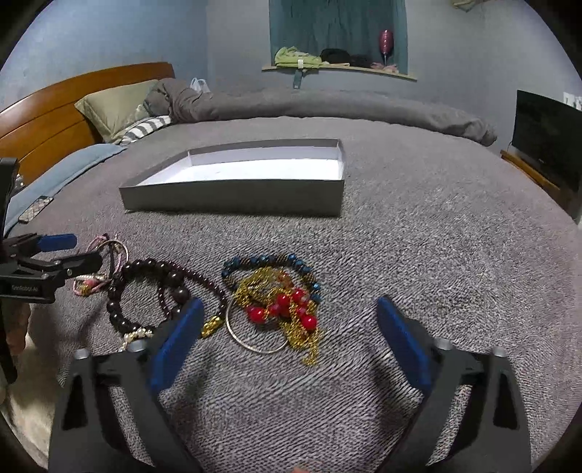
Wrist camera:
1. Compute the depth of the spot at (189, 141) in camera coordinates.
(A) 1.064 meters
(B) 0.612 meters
(B)
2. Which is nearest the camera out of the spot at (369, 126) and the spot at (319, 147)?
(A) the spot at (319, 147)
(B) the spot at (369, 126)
(A)
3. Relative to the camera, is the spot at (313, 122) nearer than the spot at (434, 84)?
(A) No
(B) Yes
(B)
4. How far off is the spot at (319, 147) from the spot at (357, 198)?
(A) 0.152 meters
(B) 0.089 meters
(A)
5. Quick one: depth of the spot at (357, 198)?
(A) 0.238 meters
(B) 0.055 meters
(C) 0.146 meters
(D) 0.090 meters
(A)
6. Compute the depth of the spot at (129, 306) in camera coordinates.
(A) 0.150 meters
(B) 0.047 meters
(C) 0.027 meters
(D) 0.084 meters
(A)
